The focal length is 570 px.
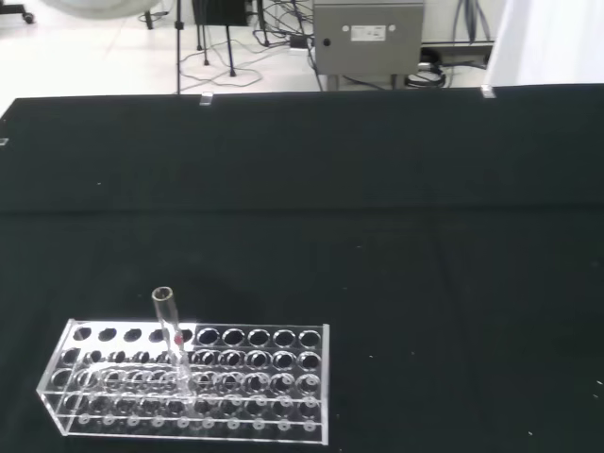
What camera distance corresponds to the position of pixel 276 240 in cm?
74.8

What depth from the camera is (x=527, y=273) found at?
2.278 ft

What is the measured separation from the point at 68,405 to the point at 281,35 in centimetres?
260.4

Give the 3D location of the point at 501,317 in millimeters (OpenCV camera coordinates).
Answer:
(218, 100, 643)

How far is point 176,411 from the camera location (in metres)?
0.557

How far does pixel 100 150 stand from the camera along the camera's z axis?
0.918 metres

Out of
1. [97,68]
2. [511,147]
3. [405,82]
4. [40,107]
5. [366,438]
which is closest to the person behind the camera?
[366,438]

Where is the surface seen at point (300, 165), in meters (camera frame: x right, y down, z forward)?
(-0.007, -0.095, 0.878)

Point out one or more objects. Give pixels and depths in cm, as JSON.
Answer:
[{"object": "test tube", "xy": [172, 344], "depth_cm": 49.9}, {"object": "rack", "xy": [190, 380], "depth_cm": 53.9}]

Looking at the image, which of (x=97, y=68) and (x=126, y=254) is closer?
(x=126, y=254)

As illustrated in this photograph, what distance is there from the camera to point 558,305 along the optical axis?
656 millimetres

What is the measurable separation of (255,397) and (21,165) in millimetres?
572

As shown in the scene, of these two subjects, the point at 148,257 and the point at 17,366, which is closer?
the point at 17,366

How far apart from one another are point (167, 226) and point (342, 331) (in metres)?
0.289

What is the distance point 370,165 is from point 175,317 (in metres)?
0.470

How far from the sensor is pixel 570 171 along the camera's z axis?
33.53 inches

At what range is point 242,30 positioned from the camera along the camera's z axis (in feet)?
9.758

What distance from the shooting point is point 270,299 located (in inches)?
26.33
